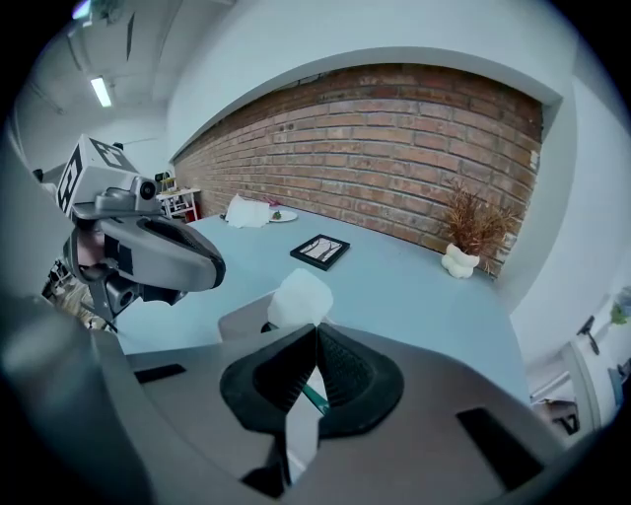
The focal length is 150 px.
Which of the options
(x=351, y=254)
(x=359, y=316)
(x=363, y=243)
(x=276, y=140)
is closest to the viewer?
(x=359, y=316)

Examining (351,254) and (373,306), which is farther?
(351,254)

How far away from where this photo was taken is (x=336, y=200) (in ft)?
2.20

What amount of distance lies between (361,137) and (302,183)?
36.9 cm

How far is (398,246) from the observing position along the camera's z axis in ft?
1.66

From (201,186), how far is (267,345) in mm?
2440

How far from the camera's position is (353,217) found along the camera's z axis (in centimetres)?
65.6

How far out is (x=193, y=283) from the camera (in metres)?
0.09

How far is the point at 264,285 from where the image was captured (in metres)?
0.30

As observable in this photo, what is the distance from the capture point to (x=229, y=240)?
45.6cm

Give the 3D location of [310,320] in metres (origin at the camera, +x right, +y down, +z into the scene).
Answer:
(-0.006, 0.056, 0.117)

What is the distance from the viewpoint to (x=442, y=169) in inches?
15.07

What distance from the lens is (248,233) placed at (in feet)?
1.66

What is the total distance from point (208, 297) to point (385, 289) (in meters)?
0.38

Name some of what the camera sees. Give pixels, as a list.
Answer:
- white tissue (299, 300)

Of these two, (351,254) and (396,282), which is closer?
(396,282)

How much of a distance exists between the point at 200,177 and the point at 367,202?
2.20m

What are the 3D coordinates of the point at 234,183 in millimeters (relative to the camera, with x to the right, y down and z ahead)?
(-726, -594, 1127)
